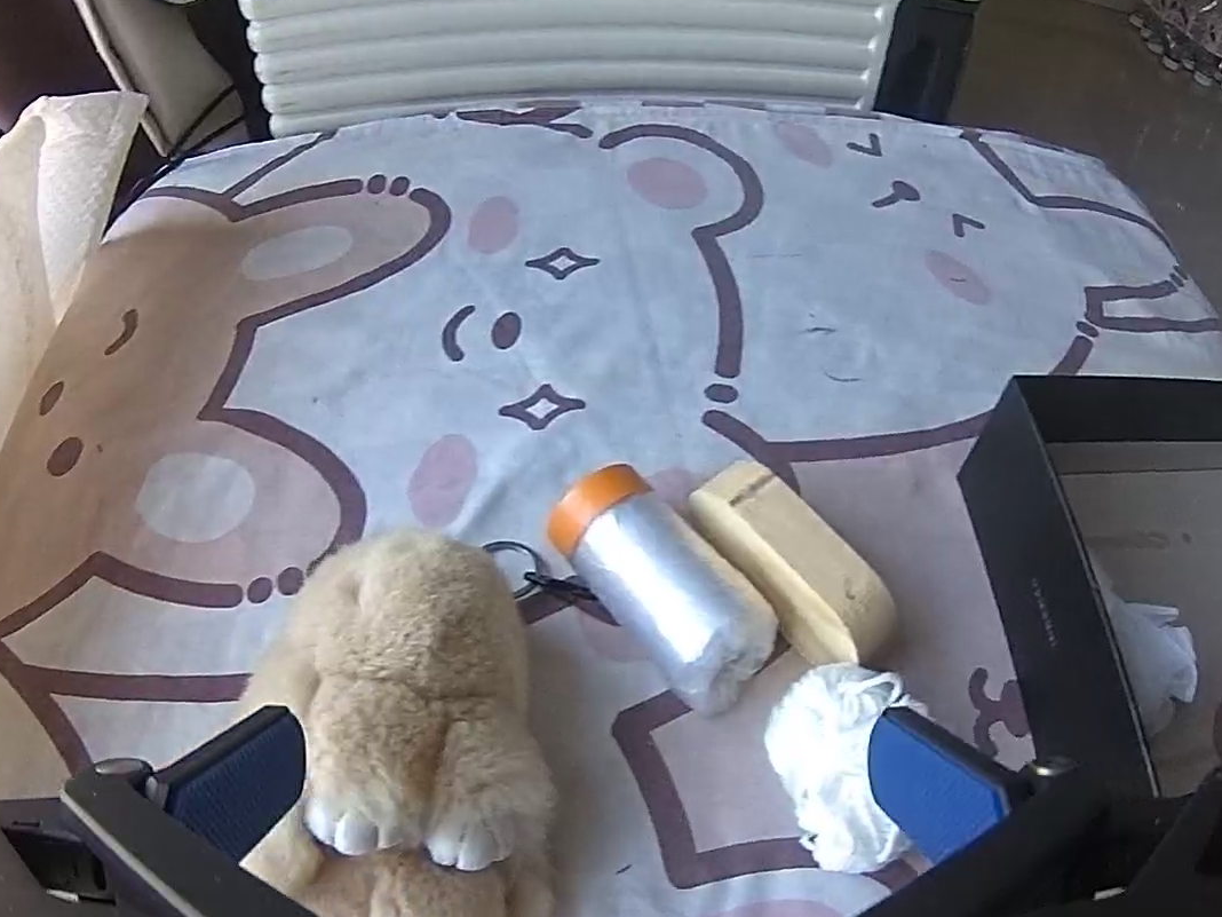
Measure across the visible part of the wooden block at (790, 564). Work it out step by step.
Real span: about 9.0 cm
Edge pixels: (712, 479), (876, 656)
Apparent span = sqrt((876 - 712)^2 + (656 - 479)^2) = 241 px
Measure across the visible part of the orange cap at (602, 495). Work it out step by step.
Real span: about 4.1 cm
Edge pixels: (550, 539), (633, 469)
Apparent span = sqrt((633 - 550)^2 + (539 - 469)^2) = 109 px
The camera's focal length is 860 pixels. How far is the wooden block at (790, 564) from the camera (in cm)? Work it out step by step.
Distance = focal length * real span / apparent span = 860 * 9.0 / 241 = 32.1 cm
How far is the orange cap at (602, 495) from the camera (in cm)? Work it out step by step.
Distance = focal length * real span / apparent span = 860 * 4.1 / 109 = 32.3 cm
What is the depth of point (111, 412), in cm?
40.4
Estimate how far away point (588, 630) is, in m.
0.33
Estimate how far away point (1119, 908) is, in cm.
6.0
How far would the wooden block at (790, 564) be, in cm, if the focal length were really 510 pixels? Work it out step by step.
Distance = focal length * real span / apparent span = 510 * 9.0 / 241 = 19.0 cm
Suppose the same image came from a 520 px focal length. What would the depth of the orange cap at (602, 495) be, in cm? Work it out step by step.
Distance = focal length * real span / apparent span = 520 * 4.1 / 109 = 19.6 cm
